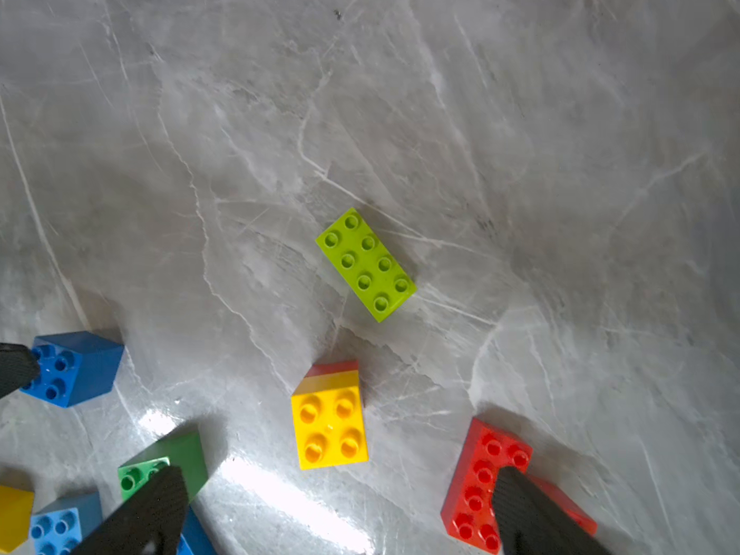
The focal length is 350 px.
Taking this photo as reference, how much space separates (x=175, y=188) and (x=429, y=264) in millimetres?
182

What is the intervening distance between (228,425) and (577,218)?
266 millimetres

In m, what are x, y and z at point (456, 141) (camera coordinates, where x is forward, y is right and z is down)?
(0.249, 0.057, -0.086)

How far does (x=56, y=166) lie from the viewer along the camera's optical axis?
0.773ft

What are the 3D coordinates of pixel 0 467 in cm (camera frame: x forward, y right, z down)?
(22.2, -25.7, 12.3)

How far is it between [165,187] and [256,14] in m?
0.131

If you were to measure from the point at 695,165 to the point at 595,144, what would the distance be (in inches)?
2.54

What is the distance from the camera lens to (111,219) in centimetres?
23.5

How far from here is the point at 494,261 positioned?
0.246 metres

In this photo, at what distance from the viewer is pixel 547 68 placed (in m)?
0.255

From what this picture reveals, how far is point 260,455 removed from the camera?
0.758 ft

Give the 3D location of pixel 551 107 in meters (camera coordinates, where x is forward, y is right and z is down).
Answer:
(0.254, 0.120, -0.106)

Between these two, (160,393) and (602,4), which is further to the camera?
(602,4)

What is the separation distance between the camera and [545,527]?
7.6 centimetres

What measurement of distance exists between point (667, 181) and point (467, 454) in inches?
8.33

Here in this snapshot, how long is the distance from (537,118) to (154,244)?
0.274m

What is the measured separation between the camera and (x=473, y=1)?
256 mm

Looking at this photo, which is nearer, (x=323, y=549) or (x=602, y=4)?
(x=323, y=549)

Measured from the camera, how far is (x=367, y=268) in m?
0.220

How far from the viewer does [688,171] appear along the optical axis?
255 mm
